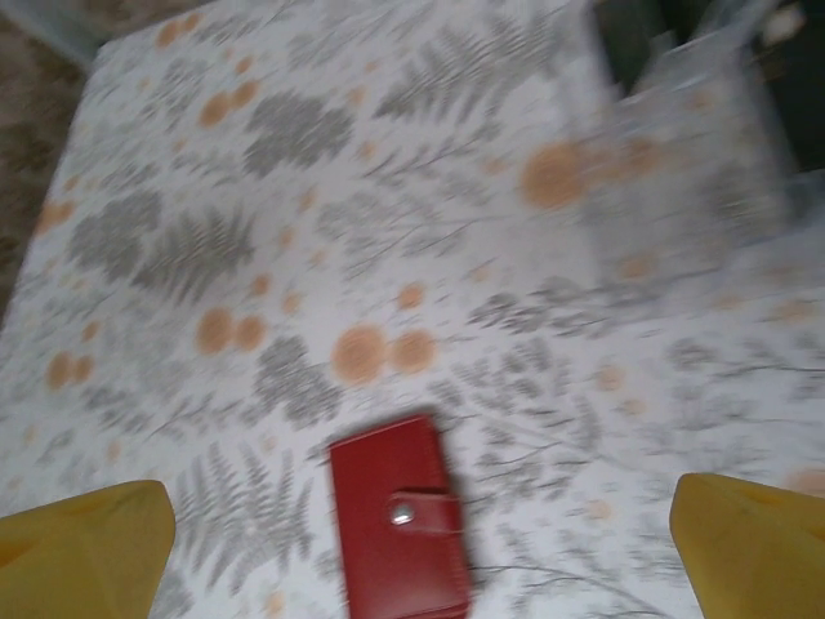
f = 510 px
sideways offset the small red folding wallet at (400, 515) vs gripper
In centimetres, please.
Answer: 0.9 cm to the left.
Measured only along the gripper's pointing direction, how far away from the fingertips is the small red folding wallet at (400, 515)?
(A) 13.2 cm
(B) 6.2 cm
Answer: (A) 13.2 cm
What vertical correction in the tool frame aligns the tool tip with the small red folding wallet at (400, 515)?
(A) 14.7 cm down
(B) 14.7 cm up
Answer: (A) 14.7 cm down
